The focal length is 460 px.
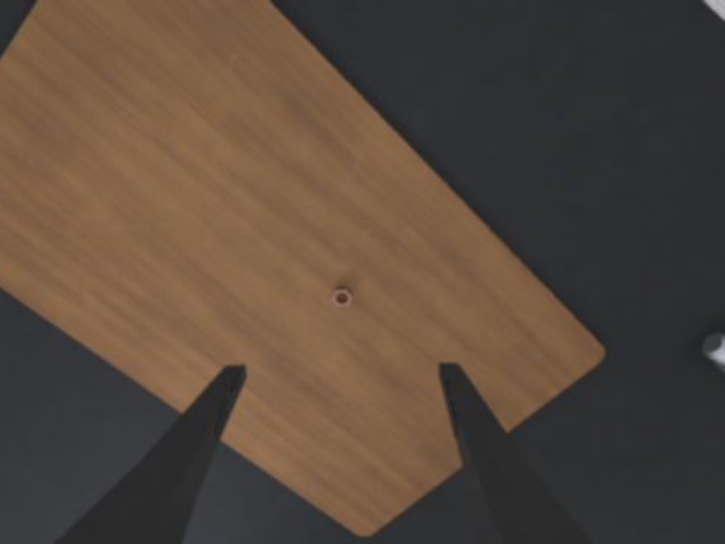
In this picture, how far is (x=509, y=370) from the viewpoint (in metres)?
0.27

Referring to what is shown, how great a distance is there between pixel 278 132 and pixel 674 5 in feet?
0.61

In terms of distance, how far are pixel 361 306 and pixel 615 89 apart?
16.4 cm

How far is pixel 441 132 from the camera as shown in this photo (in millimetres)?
225

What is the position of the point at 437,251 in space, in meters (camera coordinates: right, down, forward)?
(0.039, -0.011, 0.244)

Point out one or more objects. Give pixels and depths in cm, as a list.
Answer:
- nut (342, 301): 25.3 cm

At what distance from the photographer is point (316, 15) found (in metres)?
0.21

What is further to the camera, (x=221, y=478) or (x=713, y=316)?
(x=221, y=478)

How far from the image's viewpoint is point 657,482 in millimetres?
304

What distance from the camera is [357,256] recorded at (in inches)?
9.66

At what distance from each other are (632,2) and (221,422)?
0.790 feet

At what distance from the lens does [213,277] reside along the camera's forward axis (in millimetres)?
250

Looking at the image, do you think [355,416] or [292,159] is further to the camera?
[355,416]

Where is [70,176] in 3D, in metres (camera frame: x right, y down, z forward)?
(-0.144, -0.047, 0.231)

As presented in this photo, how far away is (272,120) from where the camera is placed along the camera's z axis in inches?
8.70

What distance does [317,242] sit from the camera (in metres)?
0.24

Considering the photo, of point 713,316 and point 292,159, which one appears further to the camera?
point 713,316

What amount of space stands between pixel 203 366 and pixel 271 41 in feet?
0.58
